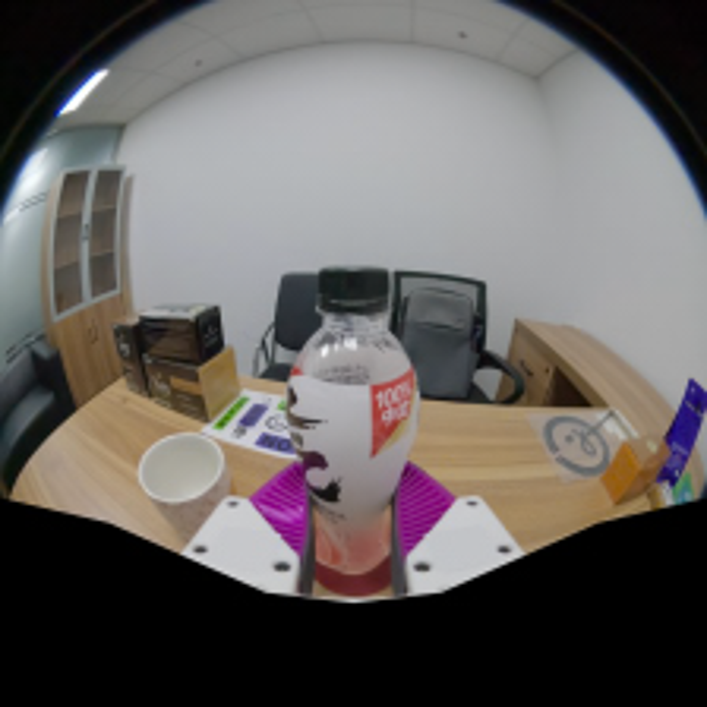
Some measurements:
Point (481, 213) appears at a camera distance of 1.25 m.
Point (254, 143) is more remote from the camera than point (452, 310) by 0.25 m.
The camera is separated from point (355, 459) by 0.09 m.
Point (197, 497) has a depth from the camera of 0.17 m.
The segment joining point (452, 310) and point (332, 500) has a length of 0.99 m.
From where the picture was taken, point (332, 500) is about 0.10 m away.
